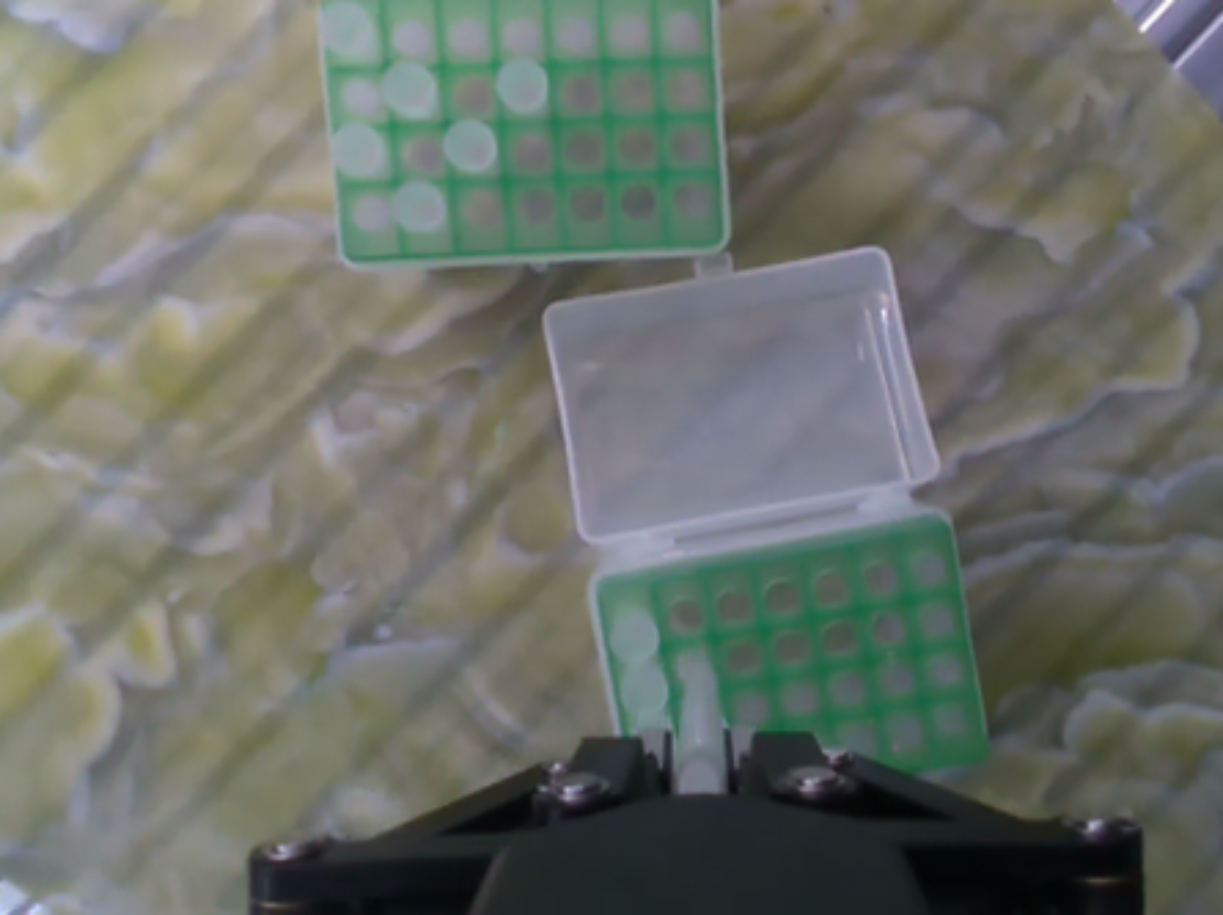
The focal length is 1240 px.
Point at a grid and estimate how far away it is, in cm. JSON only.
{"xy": [526, 103], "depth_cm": 38.0}
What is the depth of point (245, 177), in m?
0.52
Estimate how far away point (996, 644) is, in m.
0.56
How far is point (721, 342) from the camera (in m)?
0.53
